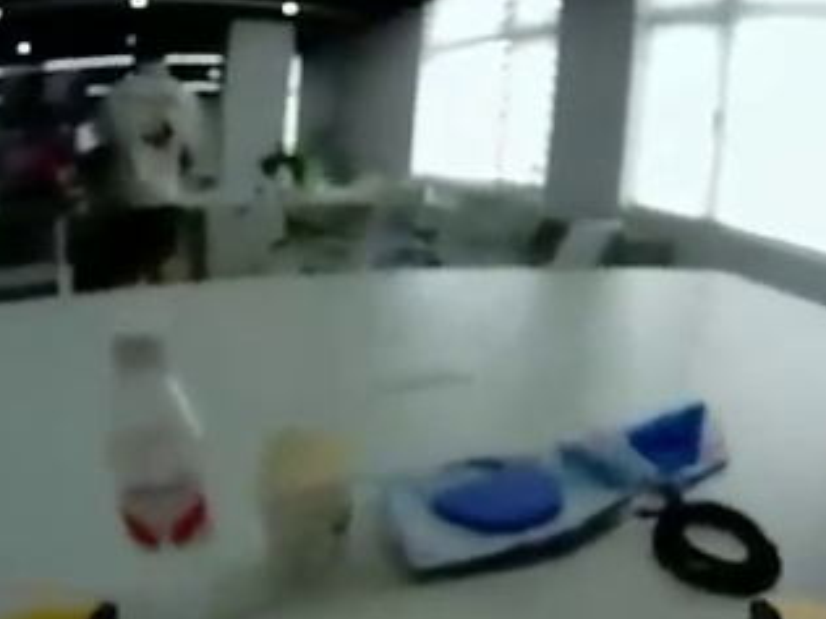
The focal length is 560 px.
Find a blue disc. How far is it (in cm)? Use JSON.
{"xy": [497, 500], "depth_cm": 41.6}
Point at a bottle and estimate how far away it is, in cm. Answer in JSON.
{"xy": [160, 500], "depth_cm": 24.9}
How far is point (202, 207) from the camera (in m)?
2.872
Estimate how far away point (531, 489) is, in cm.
43.7
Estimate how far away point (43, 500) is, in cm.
36.1
